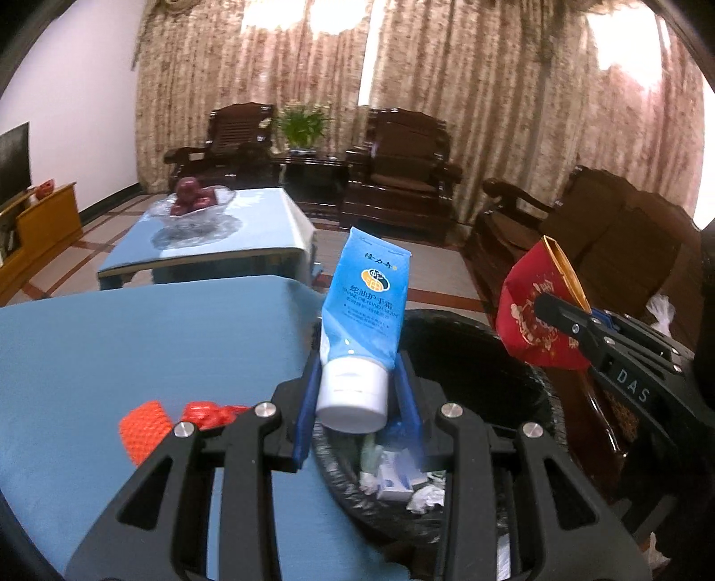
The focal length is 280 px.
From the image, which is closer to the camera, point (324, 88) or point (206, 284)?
point (206, 284)

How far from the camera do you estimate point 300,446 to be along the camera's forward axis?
2.65 inches

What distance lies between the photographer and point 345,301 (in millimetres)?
129

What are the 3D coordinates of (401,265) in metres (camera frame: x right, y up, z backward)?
(0.026, 0.017, -0.169)

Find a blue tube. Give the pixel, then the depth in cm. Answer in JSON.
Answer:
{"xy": [364, 304], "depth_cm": 13.2}

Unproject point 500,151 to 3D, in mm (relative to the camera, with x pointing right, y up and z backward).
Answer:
(1380, 1384, -2170)

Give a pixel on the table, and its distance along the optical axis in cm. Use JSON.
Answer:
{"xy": [148, 344], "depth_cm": 31.3}

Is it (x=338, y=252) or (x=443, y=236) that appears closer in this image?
(x=338, y=252)

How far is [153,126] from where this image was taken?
2.222 metres

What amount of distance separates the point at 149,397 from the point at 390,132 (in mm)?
2461

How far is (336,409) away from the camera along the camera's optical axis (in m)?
0.089

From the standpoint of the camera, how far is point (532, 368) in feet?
1.067

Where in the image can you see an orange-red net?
(145,427)

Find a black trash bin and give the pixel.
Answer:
(514, 358)

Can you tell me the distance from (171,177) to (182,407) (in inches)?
96.12

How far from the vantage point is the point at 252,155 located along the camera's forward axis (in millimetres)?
2022

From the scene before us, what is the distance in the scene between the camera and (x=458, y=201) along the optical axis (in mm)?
2504

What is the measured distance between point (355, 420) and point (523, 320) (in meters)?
0.139

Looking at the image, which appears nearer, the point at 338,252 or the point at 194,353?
the point at 194,353

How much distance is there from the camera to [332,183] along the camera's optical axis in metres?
2.014

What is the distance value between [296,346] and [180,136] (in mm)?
3387
